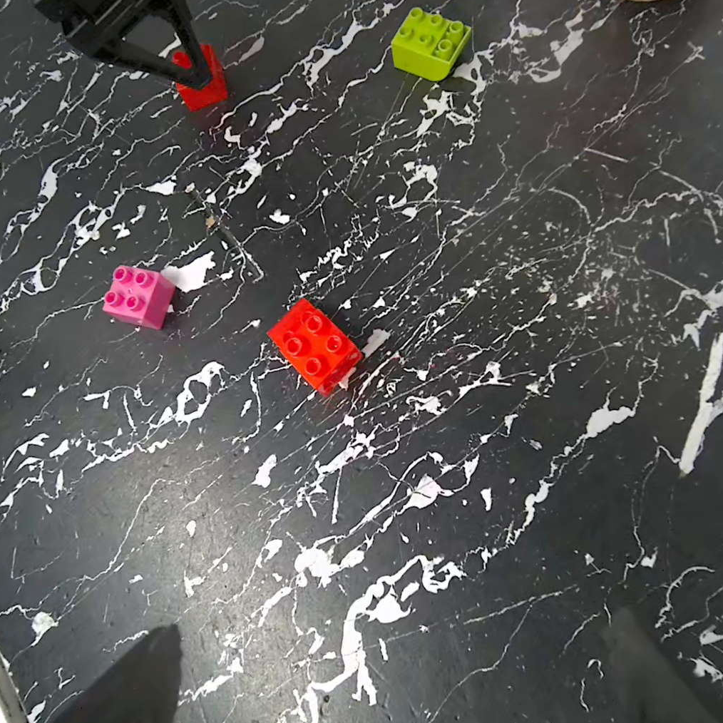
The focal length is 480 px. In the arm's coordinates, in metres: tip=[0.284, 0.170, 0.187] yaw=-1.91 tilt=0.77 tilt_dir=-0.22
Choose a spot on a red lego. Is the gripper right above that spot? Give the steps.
Red lego: at (321, 351)
Where the gripper would land: (442, 583)
Error right in the picture: about -0.062 m
Error up in the picture: about 0.113 m
Picture right, in the arm's axes = (cos(yaw), sin(yaw)) = (cos(-1.91), sin(-1.91)) = (-0.333, -0.943)
Picture up, in the arm's axes = (-sin(yaw), cos(yaw)) = (0.943, -0.333)
Move = error right * picture right + error up * picture up = -0.062 * (-0.333, -0.943) + 0.113 * (0.943, -0.333) = (0.127, 0.021) m
Goal = tip + move = (0.284, 0.170) + (0.127, 0.021) = (0.411, 0.191) m
Length of the move = sqrt(0.127^2 + 0.021^2) = 0.129 m
Lined up (within 0.02 m)? 0.129 >= 0.02, so no
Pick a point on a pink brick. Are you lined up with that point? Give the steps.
Pink brick: at (140, 292)
Where the gripper would land: (442, 583)
Error right in the picture: about -0.193 m
Error up in the picture: about 0.165 m
Picture right, in the arm's axes = (cos(yaw), sin(yaw)) = (cos(-1.91), sin(-1.91)) = (-0.333, -0.943)
Picture up, in the arm's axes = (-sin(yaw), cos(yaw)) = (0.943, -0.333)
Move = error right * picture right + error up * picture up = -0.193 * (-0.333, -0.943) + 0.165 * (0.943, -0.333) = (0.220, 0.127) m
Goal = tip + move = (0.284, 0.170) + (0.220, 0.127) = (0.504, 0.297) m
Length of the move = sqrt(0.220^2 + 0.127^2) = 0.254 m
Lined up (within 0.02 m)? 0.254 >= 0.02, so no
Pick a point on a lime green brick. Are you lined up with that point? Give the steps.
Lime green brick: at (426, 45)
Where the gripper would land: (442, 583)
Error right in the picture: about -0.003 m
Error up in the picture: about 0.328 m
Picture right, in the arm's axes = (cos(yaw), sin(yaw)) = (cos(-1.91), sin(-1.91)) = (-0.333, -0.943)
Picture up, in the arm's axes = (-sin(yaw), cos(yaw)) = (0.943, -0.333)
Move = error right * picture right + error up * picture up = -0.003 * (-0.333, -0.943) + 0.328 * (0.943, -0.333) = (0.310, -0.106) m
Goal = tip + move = (0.284, 0.170) + (0.310, -0.106) = (0.594, 0.064) m
Length of the move = sqrt(0.310^2 + (-0.106)^2) = 0.328 m
Lined up (within 0.02 m)? 0.328 >= 0.02, so no
